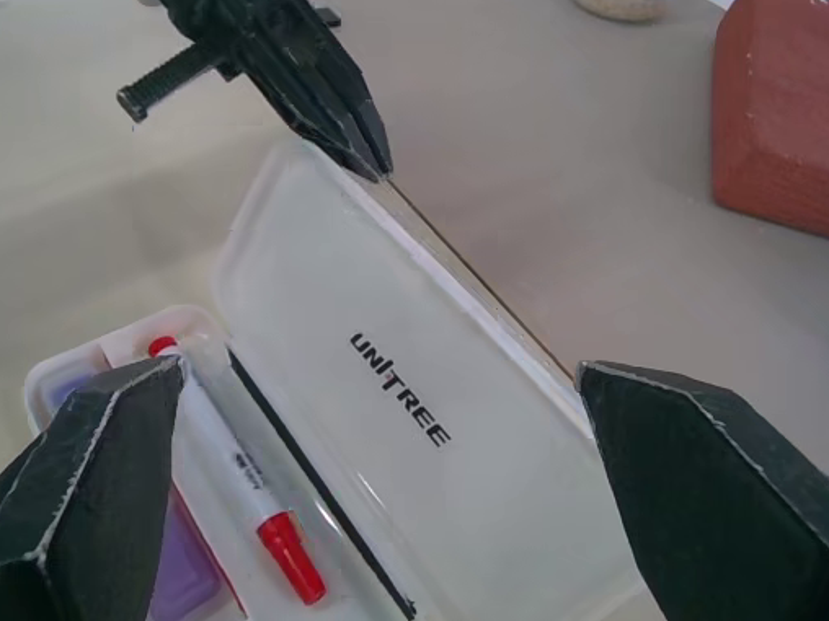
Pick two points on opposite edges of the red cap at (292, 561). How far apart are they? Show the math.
Real span ≈ 3.2 cm
Edge pixels: (270, 519), (313, 601)
Span in pixels = sqrt((313 - 270)^2 + (601 - 519)^2) = 93 px
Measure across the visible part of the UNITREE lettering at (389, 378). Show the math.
Real span ≈ 5.2 cm
Edge pixels: (356, 335), (442, 446)
Span in pixels = sqrt((442 - 356)^2 + (446 - 335)^2) = 140 px
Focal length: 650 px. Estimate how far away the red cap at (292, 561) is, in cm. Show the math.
Depth = focal length * real span / span in pixels = 650 * 3.2 / 93 = 22.4 cm
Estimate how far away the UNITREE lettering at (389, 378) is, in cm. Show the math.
Depth = focal length * real span / span in pixels = 650 * 5.2 / 140 = 24.1 cm
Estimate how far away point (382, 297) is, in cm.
23.8
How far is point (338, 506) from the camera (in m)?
0.249
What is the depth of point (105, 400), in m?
0.076
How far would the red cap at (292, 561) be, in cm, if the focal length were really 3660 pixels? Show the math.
Depth = focal length * real span / span in pixels = 3660 * 3.2 / 93 = 125.9 cm
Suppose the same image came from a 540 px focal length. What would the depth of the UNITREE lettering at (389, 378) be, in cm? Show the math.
Depth = focal length * real span / span in pixels = 540 * 5.2 / 140 = 20.1 cm
